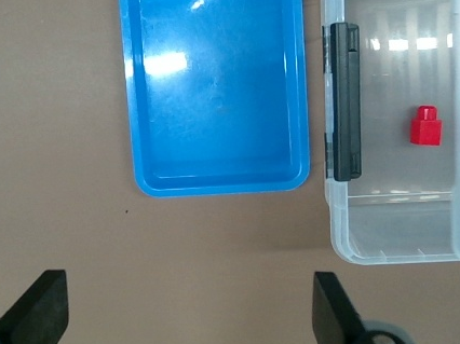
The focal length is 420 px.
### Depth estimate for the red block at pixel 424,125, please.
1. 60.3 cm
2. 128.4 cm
1.

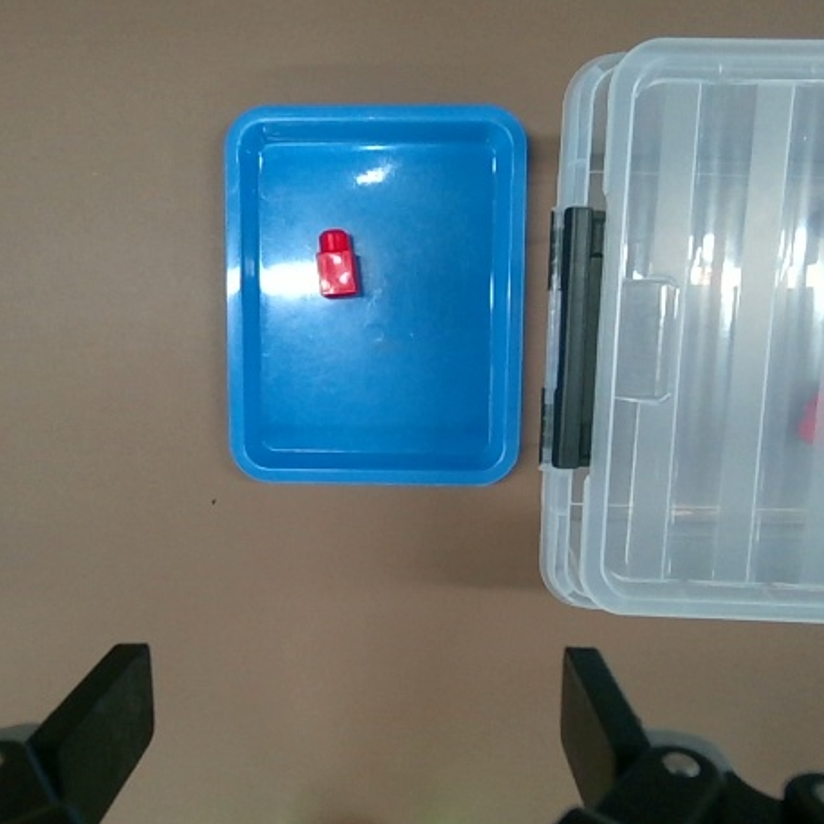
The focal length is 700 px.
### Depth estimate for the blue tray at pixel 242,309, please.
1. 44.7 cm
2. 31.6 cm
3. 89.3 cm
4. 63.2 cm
4.

